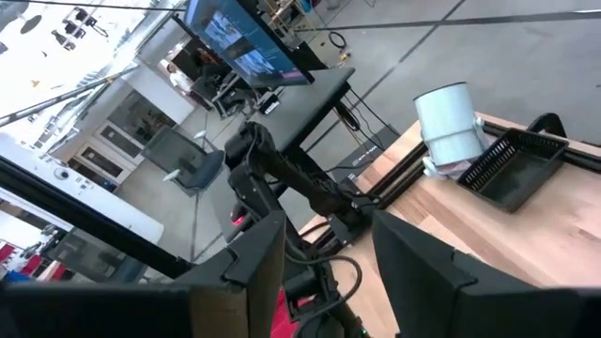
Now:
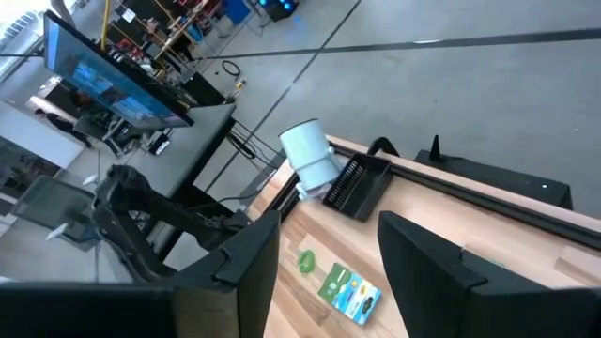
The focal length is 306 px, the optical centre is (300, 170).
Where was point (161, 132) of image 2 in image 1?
[272, 93]
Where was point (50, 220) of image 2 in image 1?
[167, 165]
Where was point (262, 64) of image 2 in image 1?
[370, 36]
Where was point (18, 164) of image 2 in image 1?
[146, 117]
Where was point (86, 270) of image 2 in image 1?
[188, 213]
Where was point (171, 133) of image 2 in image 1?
[281, 94]
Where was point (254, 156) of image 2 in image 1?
[357, 128]
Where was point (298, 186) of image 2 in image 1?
[425, 160]
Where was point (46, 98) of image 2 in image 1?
[172, 61]
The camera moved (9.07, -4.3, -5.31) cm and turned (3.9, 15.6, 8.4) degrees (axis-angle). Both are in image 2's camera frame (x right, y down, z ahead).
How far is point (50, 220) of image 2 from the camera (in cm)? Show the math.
In image 1: (167, 165)
Lens distortion: small
Without the rotation = (167, 165) rotated by (-3.9, -15.6, -8.4) degrees = (53, 217)
Shift in x = 53 - 50 = 3 px, too small to triangulate
Depth by eye ≈ 274.2 cm
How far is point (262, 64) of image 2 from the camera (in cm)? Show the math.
In image 1: (370, 36)
Lens distortion: small
Without the rotation = (370, 36) rotated by (-3.9, -15.6, -8.4) degrees = (267, 60)
Shift in x = 267 - 262 = 5 px, too small to triangulate
Depth by eye ≈ 422.7 cm
